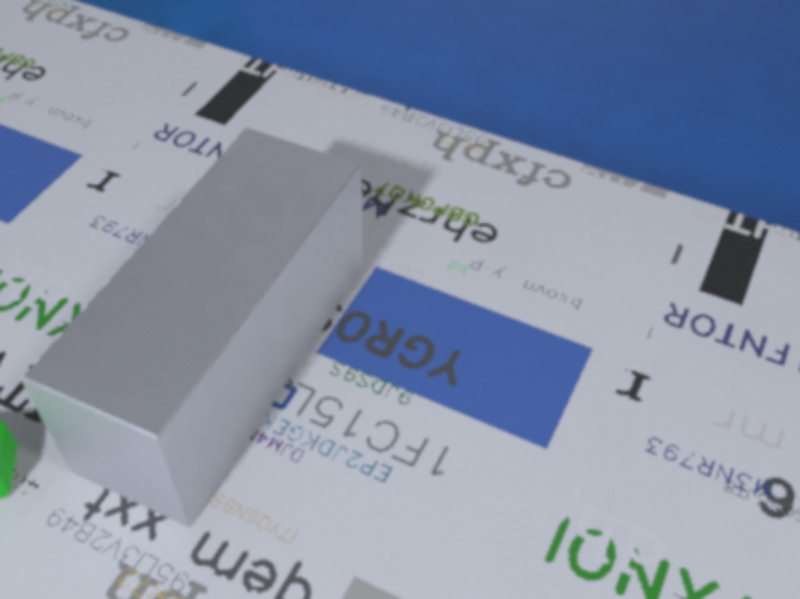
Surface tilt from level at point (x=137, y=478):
90°
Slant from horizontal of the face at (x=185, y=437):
90°
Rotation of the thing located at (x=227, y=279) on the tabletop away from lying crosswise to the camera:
65°
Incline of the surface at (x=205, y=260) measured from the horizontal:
0°
